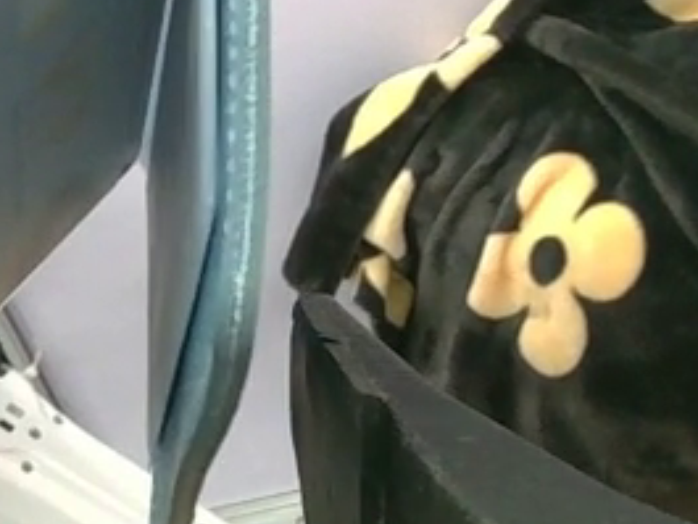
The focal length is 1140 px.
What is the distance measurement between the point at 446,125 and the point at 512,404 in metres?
0.155

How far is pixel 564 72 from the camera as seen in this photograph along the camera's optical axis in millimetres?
632

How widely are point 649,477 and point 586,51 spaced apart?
220 millimetres

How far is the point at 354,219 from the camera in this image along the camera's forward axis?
682 millimetres

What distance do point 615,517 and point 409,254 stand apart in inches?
23.72

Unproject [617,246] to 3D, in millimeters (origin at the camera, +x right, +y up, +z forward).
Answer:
(128, 9, 588)

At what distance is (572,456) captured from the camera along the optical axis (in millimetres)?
621

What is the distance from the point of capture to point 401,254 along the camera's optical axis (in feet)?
2.242

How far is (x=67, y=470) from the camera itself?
0.510 metres

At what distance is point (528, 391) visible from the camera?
0.624 meters

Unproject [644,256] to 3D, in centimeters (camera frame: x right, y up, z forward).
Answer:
(13.8, 0.4, 58.0)

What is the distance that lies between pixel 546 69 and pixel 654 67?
56 mm

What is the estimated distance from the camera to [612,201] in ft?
1.947

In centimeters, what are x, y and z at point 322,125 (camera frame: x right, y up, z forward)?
(-2.0, 9.1, 75.0)

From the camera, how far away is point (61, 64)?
0.467 feet

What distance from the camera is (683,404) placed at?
0.585 m
